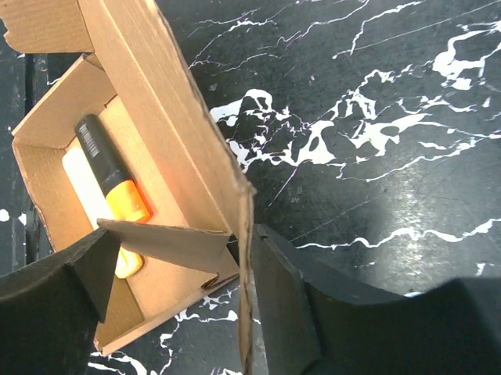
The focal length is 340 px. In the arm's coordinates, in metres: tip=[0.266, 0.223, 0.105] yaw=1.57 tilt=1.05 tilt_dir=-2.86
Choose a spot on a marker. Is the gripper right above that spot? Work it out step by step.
Marker: at (106, 173)
Going straight down, the gripper lands at: (183, 230)
Error right in the picture ≈ -0.103 m
Error up in the picture ≈ 0.044 m
Picture right, in the arm's axes = (cos(yaw), sin(yaw)) = (cos(1.57), sin(1.57)) = (0.001, 1.000)
Picture up, in the arm's axes = (-sin(yaw), cos(yaw)) = (-1.000, 0.001)
Move = error right · picture right + error up · picture up = -0.103 · (0.001, 1.000) + 0.044 · (-1.000, 0.001) = (-0.044, -0.103) m
New position = tip + move = (0.266, 0.223) + (-0.044, -0.103) = (0.222, 0.120) m
Distance to move = √((-0.044)² + (-0.103)²) = 0.112 m
Lined up (within 0.02 m)? 0.112 ≥ 0.02, so no
